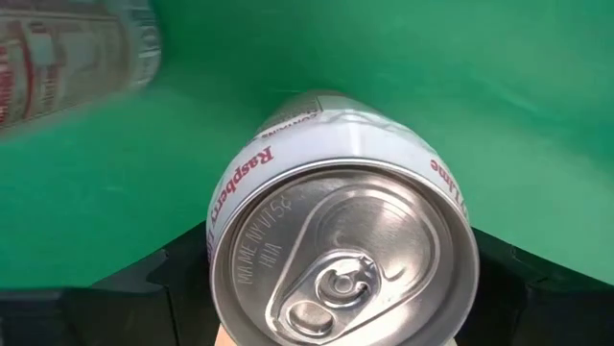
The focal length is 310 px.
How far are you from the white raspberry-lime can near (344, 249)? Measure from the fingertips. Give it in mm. 39 mm, roughly.
